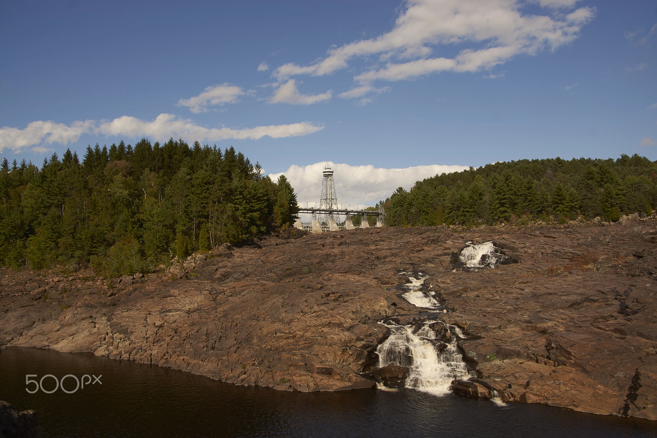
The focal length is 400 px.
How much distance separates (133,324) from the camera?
5197 cm

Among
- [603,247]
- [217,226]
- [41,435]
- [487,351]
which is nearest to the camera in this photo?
[41,435]

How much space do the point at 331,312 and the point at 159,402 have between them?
18397 millimetres

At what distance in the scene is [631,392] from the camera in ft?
101

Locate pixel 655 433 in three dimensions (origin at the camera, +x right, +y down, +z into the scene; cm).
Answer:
(2217, 1456, 2734)

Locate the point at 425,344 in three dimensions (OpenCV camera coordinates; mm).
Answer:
(9617, 12435, 40062)

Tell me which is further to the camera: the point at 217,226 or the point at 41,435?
the point at 217,226

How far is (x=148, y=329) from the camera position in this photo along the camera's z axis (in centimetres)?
5044

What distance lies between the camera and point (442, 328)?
41.2 metres

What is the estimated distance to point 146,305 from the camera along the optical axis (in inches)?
2158

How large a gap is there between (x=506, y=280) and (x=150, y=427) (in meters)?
41.8

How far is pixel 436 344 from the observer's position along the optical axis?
39750mm

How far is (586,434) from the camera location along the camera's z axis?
27.7 meters

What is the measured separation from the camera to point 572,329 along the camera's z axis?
3775 cm

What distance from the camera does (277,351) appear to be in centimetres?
4156

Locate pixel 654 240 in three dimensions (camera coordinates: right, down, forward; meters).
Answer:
(45.75, 3.03, 56.56)

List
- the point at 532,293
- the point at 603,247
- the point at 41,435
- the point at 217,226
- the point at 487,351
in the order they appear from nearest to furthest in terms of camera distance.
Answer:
the point at 41,435
the point at 487,351
the point at 532,293
the point at 603,247
the point at 217,226

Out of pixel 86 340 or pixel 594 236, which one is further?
pixel 594 236

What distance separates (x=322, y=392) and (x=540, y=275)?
31.7 meters

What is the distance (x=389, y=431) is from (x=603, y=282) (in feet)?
102

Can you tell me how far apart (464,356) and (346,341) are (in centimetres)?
1134

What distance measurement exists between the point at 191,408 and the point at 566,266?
154 ft

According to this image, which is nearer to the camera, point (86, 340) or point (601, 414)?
point (601, 414)
